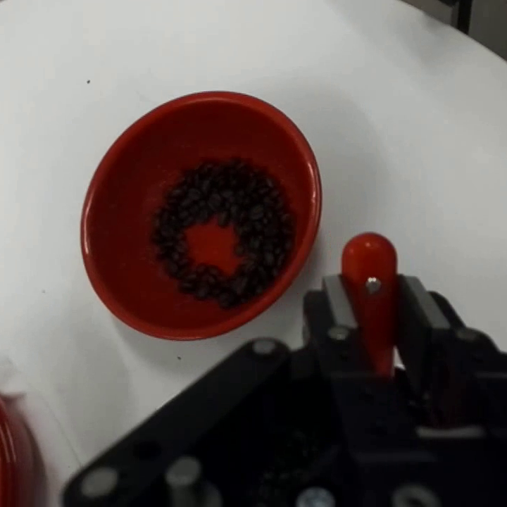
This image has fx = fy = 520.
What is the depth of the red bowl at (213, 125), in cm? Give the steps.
True size ≈ 15.7 cm
Edge pixels: (121, 320), (279, 110)
Apparent size = √((279 − 121)² + (320 − 110)²) = 263 px
Depth = focal length × true size / apparent size = 520 × 15.7 / 263 = 31.0 cm
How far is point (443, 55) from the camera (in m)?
0.36
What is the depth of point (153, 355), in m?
0.37
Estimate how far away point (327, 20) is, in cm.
39.3
